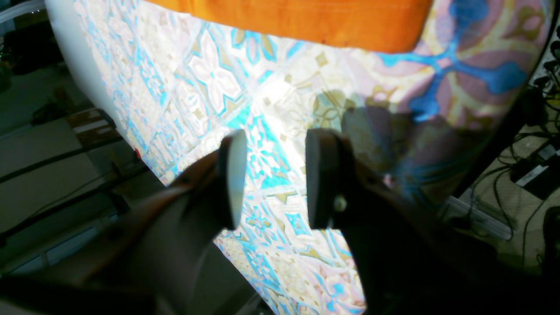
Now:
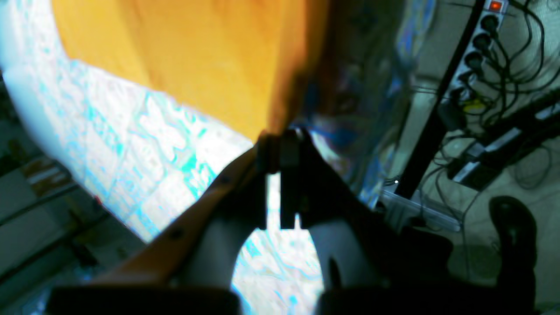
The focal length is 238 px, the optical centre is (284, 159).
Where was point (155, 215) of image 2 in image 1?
hidden
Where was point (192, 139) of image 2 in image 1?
[250, 86]
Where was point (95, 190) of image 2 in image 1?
[136, 143]
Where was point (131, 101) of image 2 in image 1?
[182, 38]
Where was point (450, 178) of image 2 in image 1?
[513, 181]
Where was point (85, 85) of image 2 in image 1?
[135, 21]
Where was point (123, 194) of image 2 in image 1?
[162, 149]
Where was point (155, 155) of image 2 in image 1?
[201, 105]
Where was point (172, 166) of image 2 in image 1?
[218, 119]
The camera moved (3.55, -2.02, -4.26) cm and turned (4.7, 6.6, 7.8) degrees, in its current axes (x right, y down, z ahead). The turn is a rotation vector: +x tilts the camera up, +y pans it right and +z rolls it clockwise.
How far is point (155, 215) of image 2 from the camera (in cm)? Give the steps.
Same point in image 1: hidden, so can't triangulate
Depth by eye ≈ 47.4 cm
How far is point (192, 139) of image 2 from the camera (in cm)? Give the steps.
Same point in image 1: (250, 86)
Lens distortion: small
With the camera's turn undone = (250, 86) rotated by (-4.7, -6.6, -7.8) degrees = (214, 112)
Parallax in y = 112 - 139 = -27 px
Pixels from centre = 112 - 159 = -47 px
Depth = (focal length × move down - pixels from centre × move ahead) / parallax = (238 × (-2.02) - (-47) × (-4.26)) / (-27) = (-480.76 - 200.22) / (-27) = -680.98 / (-27) = 25.2 cm
